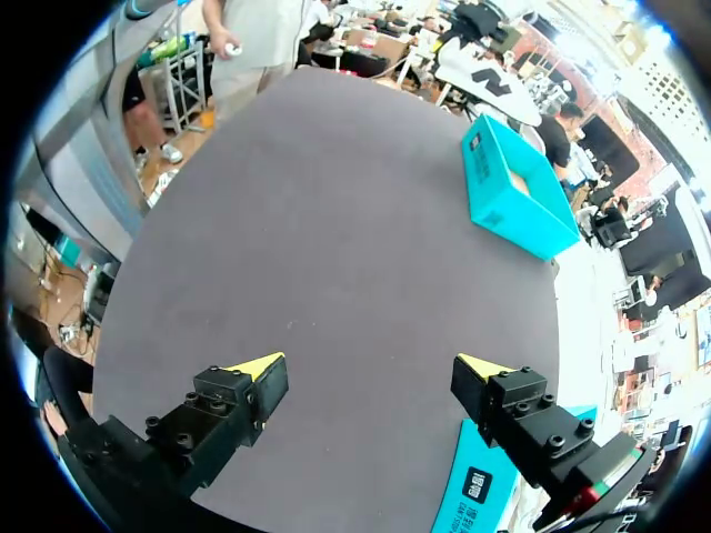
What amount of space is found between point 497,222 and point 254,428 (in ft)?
1.79

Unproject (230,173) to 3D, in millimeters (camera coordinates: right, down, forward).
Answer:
(-270, -191, 361)

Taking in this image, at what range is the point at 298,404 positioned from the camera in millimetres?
265

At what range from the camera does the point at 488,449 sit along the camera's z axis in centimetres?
23.4

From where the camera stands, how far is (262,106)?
46.4 centimetres

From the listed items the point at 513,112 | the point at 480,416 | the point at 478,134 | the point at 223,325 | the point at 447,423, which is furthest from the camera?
the point at 478,134

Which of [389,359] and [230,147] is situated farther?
[230,147]

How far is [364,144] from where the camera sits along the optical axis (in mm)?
489

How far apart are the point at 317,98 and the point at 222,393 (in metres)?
0.73

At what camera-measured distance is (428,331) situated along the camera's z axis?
1.179 ft

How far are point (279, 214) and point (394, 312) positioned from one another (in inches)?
9.70

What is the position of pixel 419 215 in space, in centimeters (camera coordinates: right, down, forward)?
(9.5, -11.3, 44.7)

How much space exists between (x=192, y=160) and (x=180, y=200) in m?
0.11

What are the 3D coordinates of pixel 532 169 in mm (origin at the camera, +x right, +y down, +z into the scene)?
(583, -375, 637)

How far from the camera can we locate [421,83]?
7.384ft

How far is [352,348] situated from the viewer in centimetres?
31.7

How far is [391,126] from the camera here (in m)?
0.56

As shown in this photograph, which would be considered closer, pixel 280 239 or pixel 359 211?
pixel 280 239

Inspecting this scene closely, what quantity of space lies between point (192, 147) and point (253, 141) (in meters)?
1.48

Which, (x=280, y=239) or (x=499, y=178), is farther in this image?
(x=499, y=178)

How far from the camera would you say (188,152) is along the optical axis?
1.15m

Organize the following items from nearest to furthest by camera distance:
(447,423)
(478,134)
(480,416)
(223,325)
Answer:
(480,416) < (223,325) < (447,423) < (478,134)

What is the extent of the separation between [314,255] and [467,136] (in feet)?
2.01
